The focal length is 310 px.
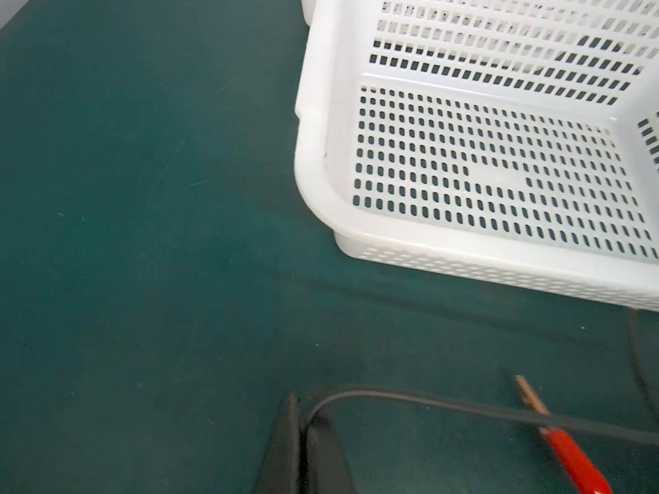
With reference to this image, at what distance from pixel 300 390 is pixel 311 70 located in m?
0.176

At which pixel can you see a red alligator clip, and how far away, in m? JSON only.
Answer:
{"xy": [578, 468], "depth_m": 0.198}

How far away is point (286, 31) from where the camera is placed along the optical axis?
33.9 cm

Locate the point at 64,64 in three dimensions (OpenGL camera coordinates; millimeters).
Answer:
(-261, 168, -273)

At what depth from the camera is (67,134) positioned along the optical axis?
24.1 centimetres

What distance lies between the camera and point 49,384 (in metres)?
0.172

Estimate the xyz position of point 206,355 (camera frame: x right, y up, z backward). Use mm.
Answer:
(-80, -65, -195)

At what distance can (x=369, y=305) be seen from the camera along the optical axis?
9.00 inches

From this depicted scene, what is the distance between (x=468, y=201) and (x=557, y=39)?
15.5cm

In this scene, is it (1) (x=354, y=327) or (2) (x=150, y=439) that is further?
(1) (x=354, y=327)

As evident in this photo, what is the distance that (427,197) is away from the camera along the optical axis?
270 mm

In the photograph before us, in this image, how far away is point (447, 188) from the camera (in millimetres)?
276

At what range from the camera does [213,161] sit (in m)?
0.252

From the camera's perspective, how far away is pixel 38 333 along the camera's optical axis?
0.181 meters

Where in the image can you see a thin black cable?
(434, 401)

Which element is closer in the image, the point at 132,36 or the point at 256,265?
the point at 256,265

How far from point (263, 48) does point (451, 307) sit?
11.76 inches

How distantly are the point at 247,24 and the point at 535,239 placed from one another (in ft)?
1.148

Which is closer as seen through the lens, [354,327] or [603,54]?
[354,327]
